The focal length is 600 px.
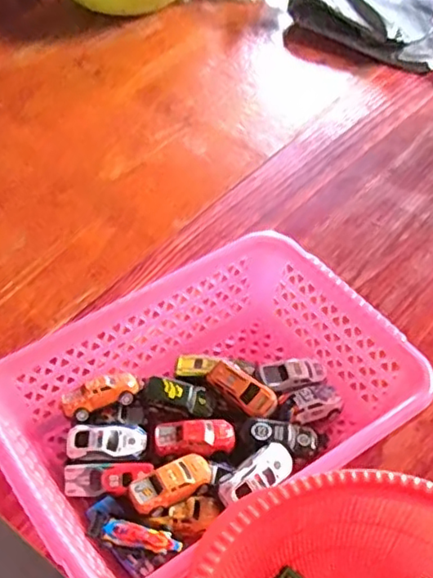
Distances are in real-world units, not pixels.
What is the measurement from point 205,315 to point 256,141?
1.012 ft

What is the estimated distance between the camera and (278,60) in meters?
0.925

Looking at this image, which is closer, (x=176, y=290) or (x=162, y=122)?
(x=176, y=290)

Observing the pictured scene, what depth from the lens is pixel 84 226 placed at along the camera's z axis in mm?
676

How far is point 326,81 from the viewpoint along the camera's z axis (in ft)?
2.914

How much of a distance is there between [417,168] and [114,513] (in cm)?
54.6

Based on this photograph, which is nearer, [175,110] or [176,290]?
[176,290]

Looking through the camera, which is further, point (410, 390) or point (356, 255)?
point (356, 255)

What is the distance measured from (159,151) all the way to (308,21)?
0.360 metres

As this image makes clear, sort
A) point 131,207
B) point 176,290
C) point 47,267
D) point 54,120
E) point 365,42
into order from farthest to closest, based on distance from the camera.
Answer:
1. point 365,42
2. point 54,120
3. point 131,207
4. point 47,267
5. point 176,290

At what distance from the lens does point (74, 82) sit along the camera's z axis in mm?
859

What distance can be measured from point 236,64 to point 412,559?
72.3 centimetres

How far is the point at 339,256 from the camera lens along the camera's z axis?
655mm

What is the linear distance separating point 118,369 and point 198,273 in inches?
4.25

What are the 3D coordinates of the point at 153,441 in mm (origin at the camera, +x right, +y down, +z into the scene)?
(-51, 121, 466)

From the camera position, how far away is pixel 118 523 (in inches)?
16.51

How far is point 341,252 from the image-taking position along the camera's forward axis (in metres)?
0.661

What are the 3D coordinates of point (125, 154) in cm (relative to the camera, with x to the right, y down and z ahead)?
(-11.0, -15.4, 76.0)

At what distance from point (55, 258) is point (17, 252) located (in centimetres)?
4.1

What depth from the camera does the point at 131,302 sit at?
0.505 metres

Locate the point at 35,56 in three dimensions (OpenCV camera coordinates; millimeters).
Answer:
(-255, -316, 916)

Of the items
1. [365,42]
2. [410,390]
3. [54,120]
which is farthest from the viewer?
[365,42]

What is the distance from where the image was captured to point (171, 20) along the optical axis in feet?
3.264
